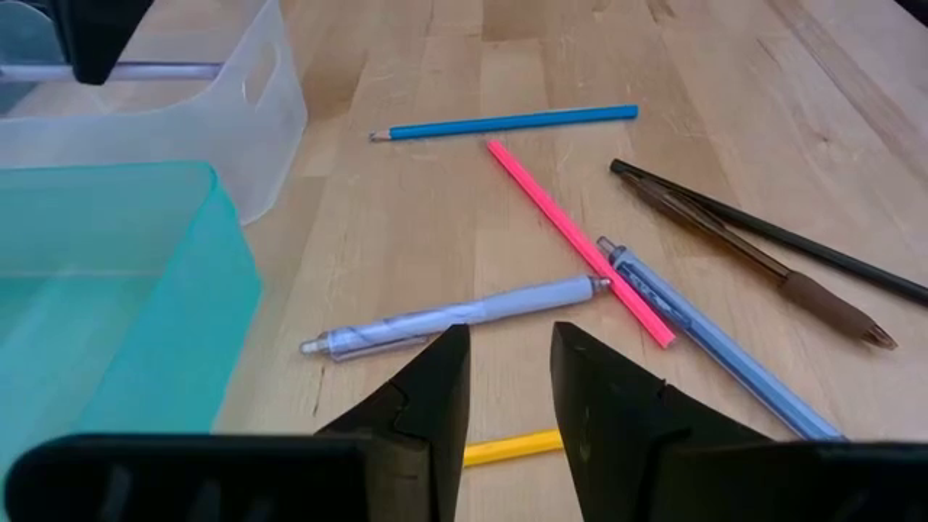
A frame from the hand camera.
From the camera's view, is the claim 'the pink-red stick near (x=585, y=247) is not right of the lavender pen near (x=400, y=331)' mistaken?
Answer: yes
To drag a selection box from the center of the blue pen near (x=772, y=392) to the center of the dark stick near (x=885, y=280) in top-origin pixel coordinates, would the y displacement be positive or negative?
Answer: negative
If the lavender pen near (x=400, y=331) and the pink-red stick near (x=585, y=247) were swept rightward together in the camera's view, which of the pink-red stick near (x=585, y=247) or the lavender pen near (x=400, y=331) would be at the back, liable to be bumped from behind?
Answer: the lavender pen
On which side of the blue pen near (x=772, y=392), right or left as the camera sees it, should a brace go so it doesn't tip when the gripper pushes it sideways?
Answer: right
